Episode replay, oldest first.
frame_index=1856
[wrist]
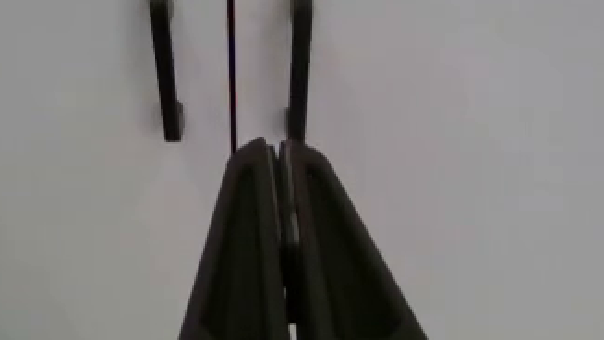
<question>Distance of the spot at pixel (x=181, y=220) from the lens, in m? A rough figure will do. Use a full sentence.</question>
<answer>By my estimate, the spot at pixel (x=181, y=220) is 0.47 m from the camera.</answer>
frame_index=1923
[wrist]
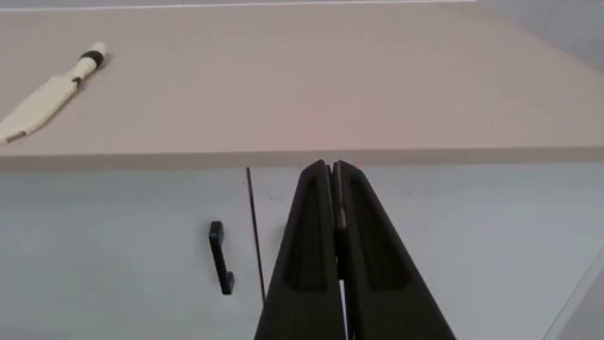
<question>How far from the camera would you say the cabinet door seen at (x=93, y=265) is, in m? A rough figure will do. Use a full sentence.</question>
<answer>The distance from the camera to the cabinet door seen at (x=93, y=265) is 0.48 m.</answer>
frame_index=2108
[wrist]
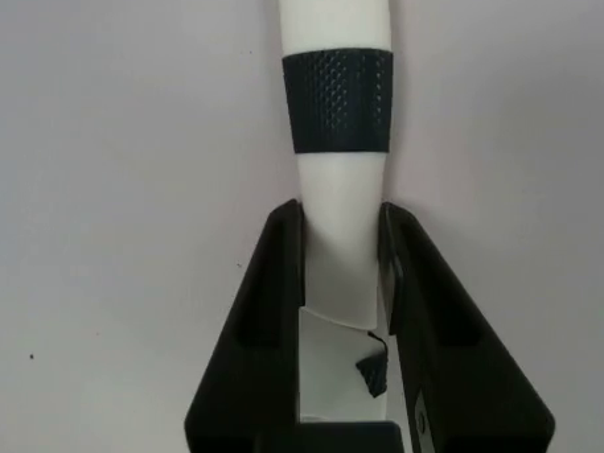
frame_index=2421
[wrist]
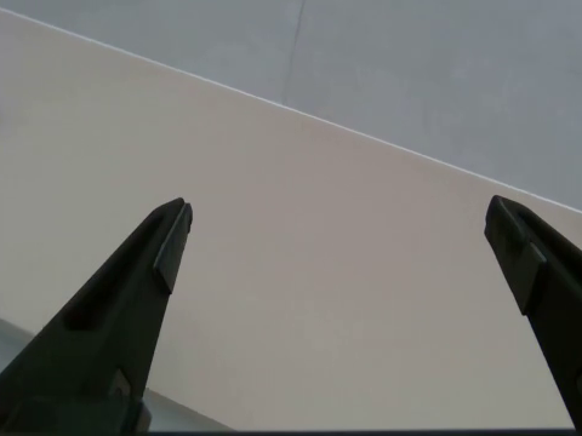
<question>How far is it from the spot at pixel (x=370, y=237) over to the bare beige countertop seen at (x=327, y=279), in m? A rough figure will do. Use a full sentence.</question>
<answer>The real-world distance between the spot at pixel (x=370, y=237) and the bare beige countertop seen at (x=327, y=279) is approximately 0.08 m.</answer>
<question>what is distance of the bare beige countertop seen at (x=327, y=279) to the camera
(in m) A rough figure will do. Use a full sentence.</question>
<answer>The picture puts the bare beige countertop seen at (x=327, y=279) at a depth of 0.37 m.</answer>
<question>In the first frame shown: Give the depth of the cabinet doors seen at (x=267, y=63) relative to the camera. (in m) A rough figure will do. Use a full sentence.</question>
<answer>The camera sees the cabinet doors seen at (x=267, y=63) at a depth of 0.39 m.</answer>
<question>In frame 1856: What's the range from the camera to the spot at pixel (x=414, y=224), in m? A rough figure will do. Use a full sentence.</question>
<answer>Relative to the camera, the spot at pixel (x=414, y=224) sits at a depth of 0.50 m.</answer>
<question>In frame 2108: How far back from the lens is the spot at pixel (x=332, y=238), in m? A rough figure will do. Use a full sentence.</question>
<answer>The scene depth at the spot at pixel (x=332, y=238) is 0.12 m.</answer>
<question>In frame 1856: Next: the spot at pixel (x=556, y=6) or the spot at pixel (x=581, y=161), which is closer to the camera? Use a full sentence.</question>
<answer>Measured from the camera, the closer of the spot at pixel (x=556, y=6) and the spot at pixel (x=581, y=161) is the spot at pixel (x=556, y=6).</answer>
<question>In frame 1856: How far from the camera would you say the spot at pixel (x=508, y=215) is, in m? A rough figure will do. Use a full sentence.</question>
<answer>The range from the camera to the spot at pixel (x=508, y=215) is 0.50 m.</answer>
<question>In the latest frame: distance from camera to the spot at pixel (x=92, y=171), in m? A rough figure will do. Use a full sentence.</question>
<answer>The spot at pixel (x=92, y=171) appears at a camera distance of 0.42 m.</answer>
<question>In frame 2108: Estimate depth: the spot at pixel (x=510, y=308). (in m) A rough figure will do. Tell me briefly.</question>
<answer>The spot at pixel (x=510, y=308) sits 0.13 m from the camera.</answer>
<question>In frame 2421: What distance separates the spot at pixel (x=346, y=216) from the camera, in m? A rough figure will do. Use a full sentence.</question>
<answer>The camera sees the spot at pixel (x=346, y=216) at a depth of 0.43 m.</answer>
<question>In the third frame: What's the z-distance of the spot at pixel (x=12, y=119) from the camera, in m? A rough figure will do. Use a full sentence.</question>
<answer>Seen from the camera, the spot at pixel (x=12, y=119) lies at a depth of 0.13 m.</answer>
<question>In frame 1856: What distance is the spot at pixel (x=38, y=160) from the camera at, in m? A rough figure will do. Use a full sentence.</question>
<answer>The z-distance from the camera to the spot at pixel (x=38, y=160) is 0.42 m.</answer>
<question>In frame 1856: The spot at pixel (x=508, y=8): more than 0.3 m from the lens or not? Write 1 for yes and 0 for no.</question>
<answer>1</answer>
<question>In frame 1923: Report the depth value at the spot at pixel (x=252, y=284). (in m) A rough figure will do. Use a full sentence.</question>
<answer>The scene depth at the spot at pixel (x=252, y=284) is 0.50 m.</answer>
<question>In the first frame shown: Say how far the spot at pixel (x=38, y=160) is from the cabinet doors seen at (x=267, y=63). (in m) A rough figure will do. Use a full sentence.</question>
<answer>The straight-line distance between the spot at pixel (x=38, y=160) and the cabinet doors seen at (x=267, y=63) is 0.18 m.</answer>
